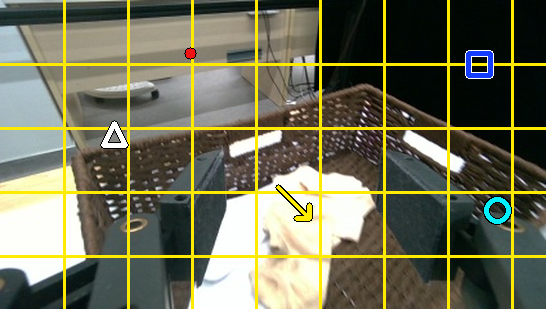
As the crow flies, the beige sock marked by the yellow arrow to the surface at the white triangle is 1.521m.
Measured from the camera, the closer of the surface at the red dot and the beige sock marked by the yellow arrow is the beige sock marked by the yellow arrow.
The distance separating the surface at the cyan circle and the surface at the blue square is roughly 1.092m.
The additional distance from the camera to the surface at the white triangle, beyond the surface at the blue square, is 0.408m.
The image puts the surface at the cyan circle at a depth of 0.309m.
